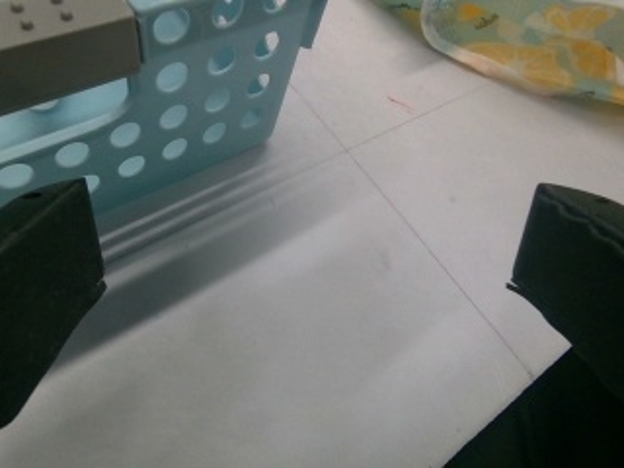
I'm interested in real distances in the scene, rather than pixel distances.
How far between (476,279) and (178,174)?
0.117m

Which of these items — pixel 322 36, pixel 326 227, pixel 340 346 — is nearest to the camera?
pixel 340 346

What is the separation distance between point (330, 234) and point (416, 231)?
3.5 cm

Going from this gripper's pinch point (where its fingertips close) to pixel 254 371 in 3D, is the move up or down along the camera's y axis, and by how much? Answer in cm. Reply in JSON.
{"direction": "down", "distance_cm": 4.7}

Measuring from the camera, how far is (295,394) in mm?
129

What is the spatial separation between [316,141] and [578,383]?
12.9 cm

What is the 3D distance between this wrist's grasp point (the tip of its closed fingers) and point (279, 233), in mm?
47

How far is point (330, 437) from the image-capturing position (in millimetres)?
126

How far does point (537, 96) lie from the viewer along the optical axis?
227 mm

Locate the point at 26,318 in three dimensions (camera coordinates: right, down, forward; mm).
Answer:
(-44, 13, 61)

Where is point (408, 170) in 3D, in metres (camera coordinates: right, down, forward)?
(0.040, -0.027, 0.182)

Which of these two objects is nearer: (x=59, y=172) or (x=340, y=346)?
(x=59, y=172)

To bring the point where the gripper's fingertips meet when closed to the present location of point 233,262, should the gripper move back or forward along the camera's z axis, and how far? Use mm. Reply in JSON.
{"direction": "forward", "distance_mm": 37}

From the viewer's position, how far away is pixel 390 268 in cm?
15.8

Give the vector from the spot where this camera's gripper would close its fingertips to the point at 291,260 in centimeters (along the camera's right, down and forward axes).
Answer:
(-0.4, 1.4, 4.3)

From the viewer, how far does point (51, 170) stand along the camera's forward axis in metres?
0.106

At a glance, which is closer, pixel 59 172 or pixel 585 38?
pixel 59 172

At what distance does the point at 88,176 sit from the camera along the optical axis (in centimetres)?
11.7

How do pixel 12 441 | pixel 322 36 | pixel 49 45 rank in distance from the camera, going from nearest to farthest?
pixel 49 45 → pixel 12 441 → pixel 322 36

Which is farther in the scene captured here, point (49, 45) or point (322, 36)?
point (322, 36)

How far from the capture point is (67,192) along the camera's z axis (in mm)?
71

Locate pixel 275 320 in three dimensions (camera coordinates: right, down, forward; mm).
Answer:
(-12, 28, 139)

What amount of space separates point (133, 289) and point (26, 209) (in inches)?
2.83

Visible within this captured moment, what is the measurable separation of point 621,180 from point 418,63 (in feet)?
0.360

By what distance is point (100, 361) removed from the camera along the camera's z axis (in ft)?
0.395

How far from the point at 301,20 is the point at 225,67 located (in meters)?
0.026

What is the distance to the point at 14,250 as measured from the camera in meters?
0.058
